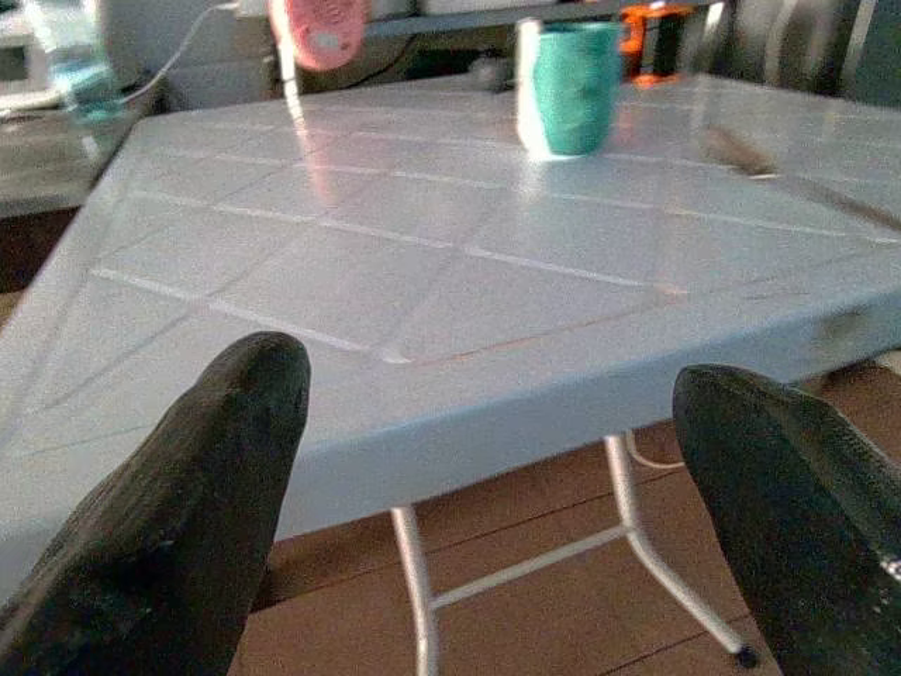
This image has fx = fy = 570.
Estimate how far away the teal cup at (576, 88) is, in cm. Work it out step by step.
True size ≈ 8.3 cm
Endpoints: (517, 88), (617, 88)
Apparent size = 617 - 517 = 100 px
Distance from the camera = focal length × true size / apparent size = 570 × 8.3 / 100 = 47.3 cm
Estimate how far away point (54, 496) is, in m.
0.197
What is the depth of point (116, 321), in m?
0.294
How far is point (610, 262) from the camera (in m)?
0.321
